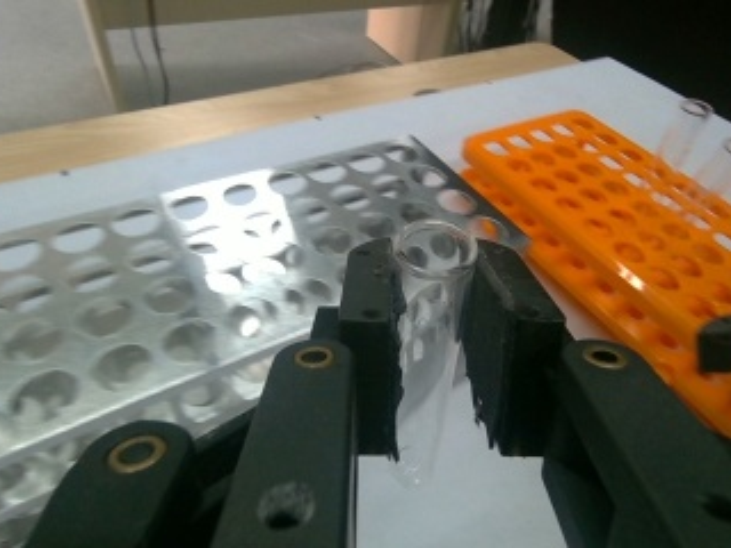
Give an estimate of the distance between the surface at (590,489) and the surface at (183,71). (in millimetres) 2111
Estimate the distance that separates the surface at (597,418) and the surface at (58,329). (in millimetres) 177
How far does the surface at (590,489) lie from the point of view of this shot (millimetres)? 69
